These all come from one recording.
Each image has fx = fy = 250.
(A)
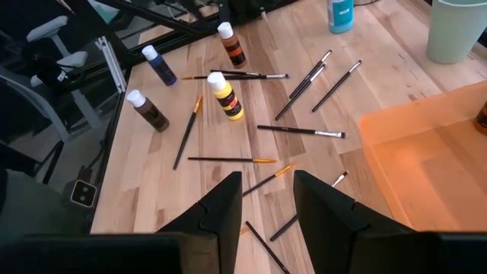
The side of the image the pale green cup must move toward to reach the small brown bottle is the left.
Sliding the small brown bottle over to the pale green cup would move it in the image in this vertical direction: up.
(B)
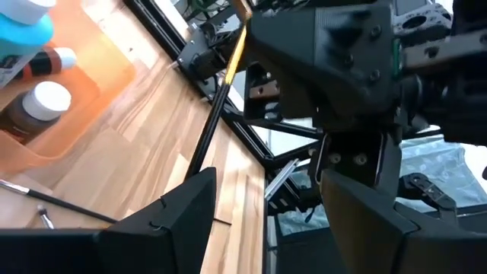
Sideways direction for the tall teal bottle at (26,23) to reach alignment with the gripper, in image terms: right.
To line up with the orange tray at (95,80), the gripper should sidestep left.
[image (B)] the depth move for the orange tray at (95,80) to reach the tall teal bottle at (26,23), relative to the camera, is closer
